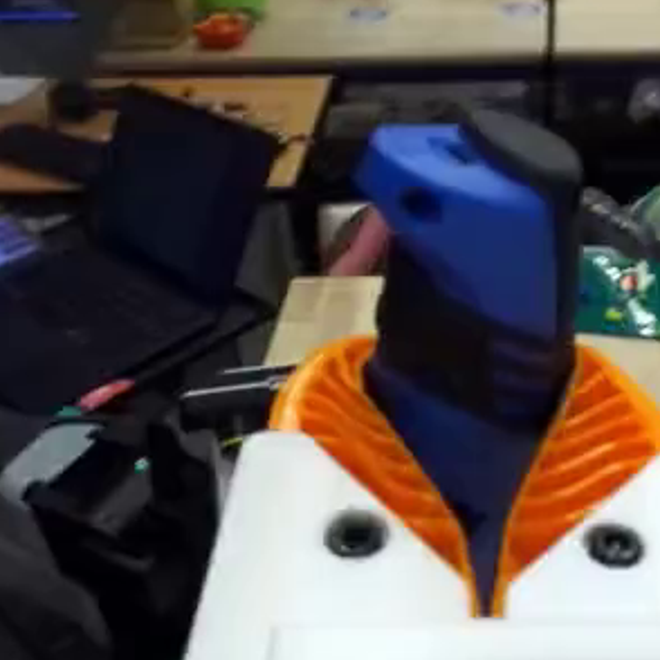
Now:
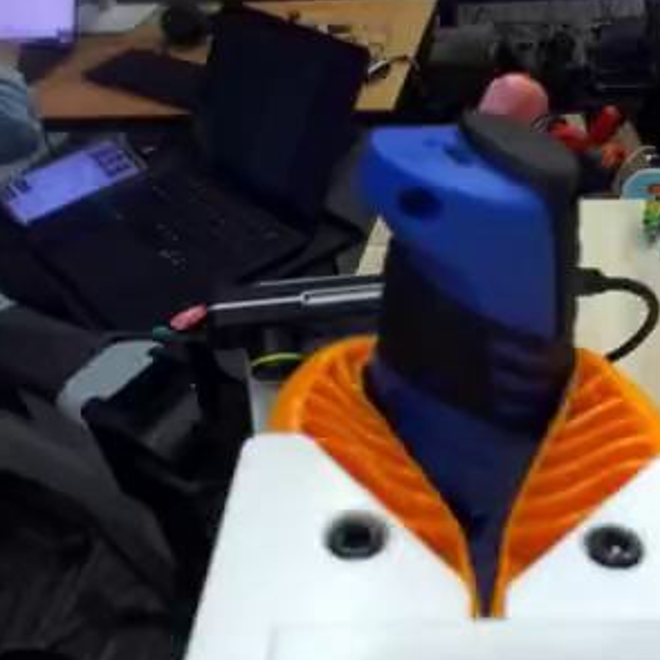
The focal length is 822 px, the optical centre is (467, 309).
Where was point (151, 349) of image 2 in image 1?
[91, 431]
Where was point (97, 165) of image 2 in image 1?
out of view
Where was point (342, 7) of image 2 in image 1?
[238, 87]
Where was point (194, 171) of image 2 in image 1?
[95, 249]
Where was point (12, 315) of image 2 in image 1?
out of view
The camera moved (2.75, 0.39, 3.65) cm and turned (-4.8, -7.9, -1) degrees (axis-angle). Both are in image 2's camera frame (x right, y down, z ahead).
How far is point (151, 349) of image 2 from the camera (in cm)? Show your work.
Same point in image 1: (91, 431)
Lens distortion: small
Without the rotation = (91, 431) rotated by (4.8, 7.9, 1) degrees = (222, 352)
Shift in x = 222 − 151 = 71 px
Pixels from centre = 222 − 467 = -245 px
Depth = (focal length × move right − pixels from centre × move ahead) / shift = (822 × 2.75 − (-245) × 3.65) / 71 = (2260.5 − (-894.25)) / 71 = 3154.75 / 71 = 44.4 cm
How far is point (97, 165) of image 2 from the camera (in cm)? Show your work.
Same point in image 1: out of view, so can't triangulate
Depth ≈ 108.5 cm
